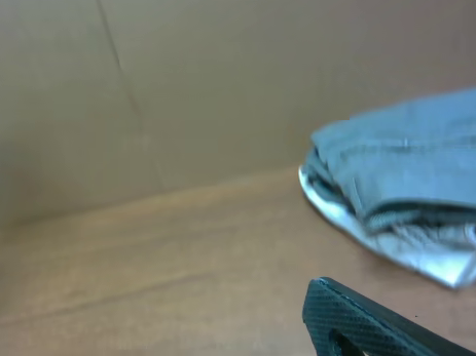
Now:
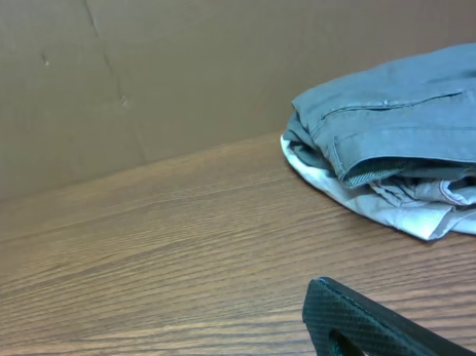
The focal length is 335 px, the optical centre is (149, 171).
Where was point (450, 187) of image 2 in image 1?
[475, 231]
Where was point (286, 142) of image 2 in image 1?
[304, 175]
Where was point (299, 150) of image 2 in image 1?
[318, 185]
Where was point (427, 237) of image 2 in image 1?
[452, 282]
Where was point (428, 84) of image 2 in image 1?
[449, 126]
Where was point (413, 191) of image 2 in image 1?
[436, 233]
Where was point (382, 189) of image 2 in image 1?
[404, 229]
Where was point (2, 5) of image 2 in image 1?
[34, 40]
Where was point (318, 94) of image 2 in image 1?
[337, 132]
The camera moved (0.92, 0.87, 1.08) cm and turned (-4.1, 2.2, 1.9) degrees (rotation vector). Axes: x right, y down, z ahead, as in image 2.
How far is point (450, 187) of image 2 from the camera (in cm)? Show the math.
Match in image 1: (475, 231)
Lens distortion: too large to triangulate
Estimated depth ~ 30.5 cm
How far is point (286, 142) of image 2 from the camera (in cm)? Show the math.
Match in image 1: (304, 175)
Lens distortion: small
Corrected for the turn = (304, 175) rotated by (4.1, -2.2, -1.9) degrees = (289, 146)
Shift in y = 146 - 142 = 4 px, too small to triangulate
Estimated depth ~ 48.3 cm
